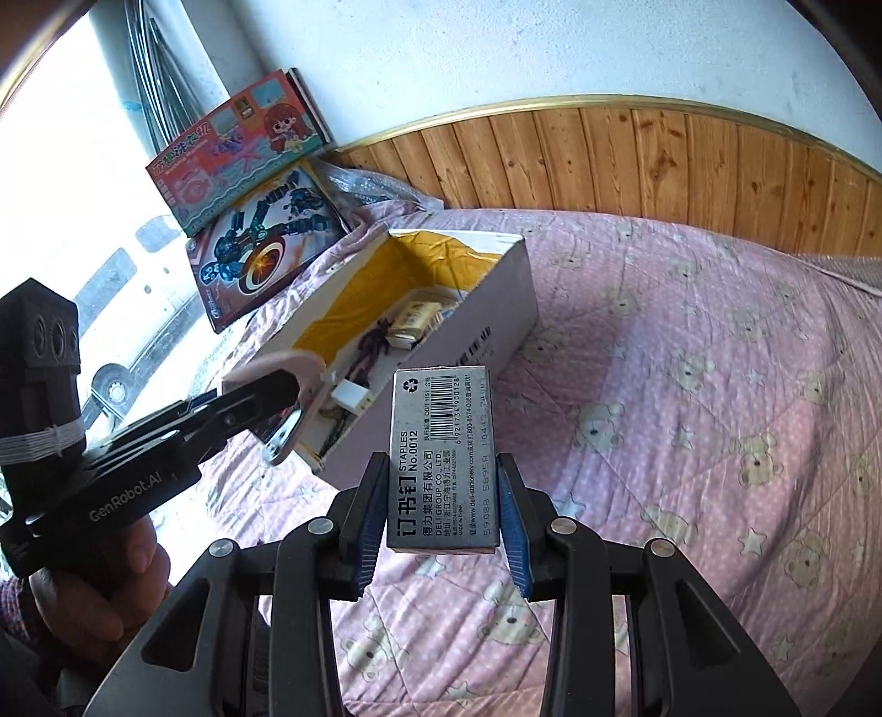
(1) In the real world, how wide is the small grey box?
Solution: roughly 3.4 cm
